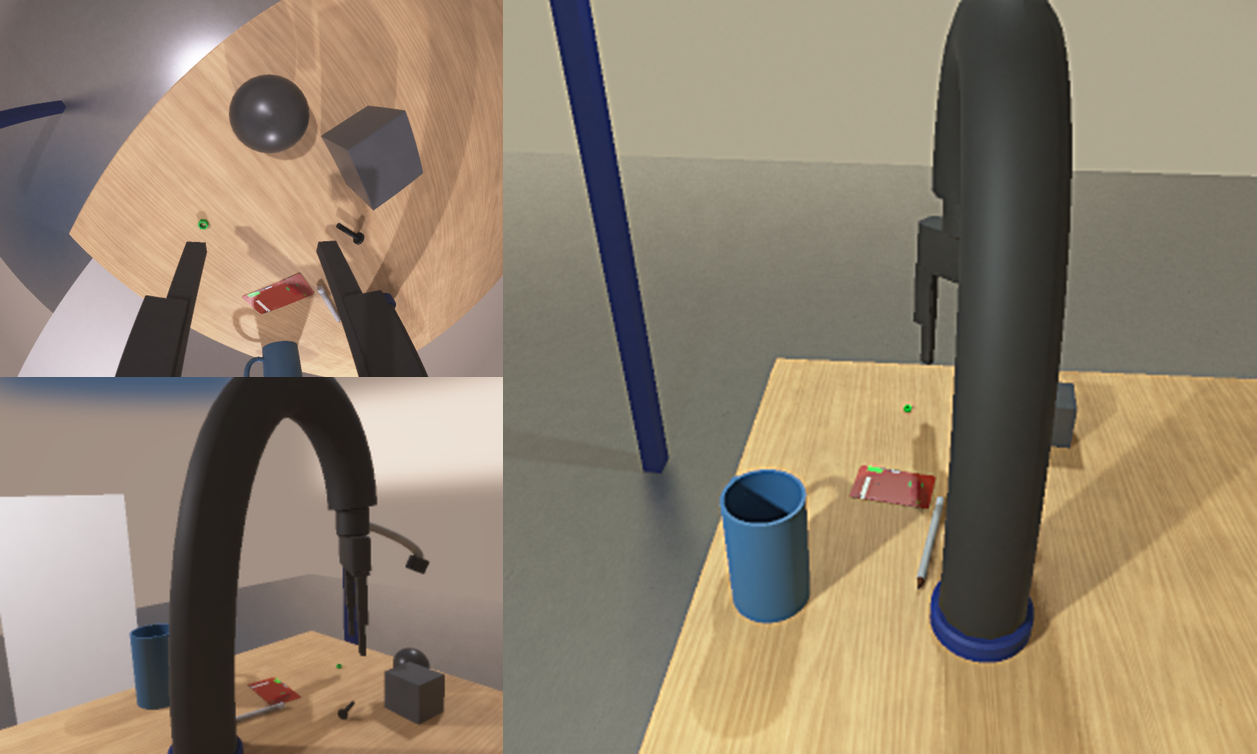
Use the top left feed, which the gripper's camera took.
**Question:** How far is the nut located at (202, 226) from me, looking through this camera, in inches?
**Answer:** 8.3 in

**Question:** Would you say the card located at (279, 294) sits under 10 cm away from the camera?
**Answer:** no

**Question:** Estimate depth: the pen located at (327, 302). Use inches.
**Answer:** 10.2 in

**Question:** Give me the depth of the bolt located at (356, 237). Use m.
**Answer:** 0.210 m

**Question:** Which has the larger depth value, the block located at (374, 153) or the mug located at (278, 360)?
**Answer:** the mug

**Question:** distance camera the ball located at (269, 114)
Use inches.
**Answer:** 4.6 in

